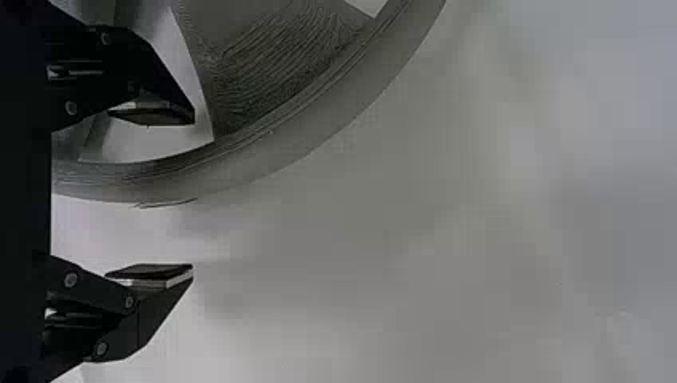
closer to viewer the spot at pixel (342,86) vs the wheel at pixel (275,83) ... The spot at pixel (342,86)
direct distance the spot at pixel (388,158)–the wheel at pixel (275,83) ... 6.3 centimetres
the spot at pixel (540,361) depth value ... 14.8 centimetres
distance from camera to the spot at pixel (644,122) ... 14.5 centimetres
straight-line distance the spot at pixel (328,283) to the spot at pixel (540,361) ... 9.9 centimetres
d(the spot at pixel (342,86), the spot at pixel (613,300)) ... 14.4 centimetres
the spot at pixel (337,206) camera range ... 16.4 centimetres
the spot at pixel (328,283) distance from viewpoint ... 16.4 centimetres
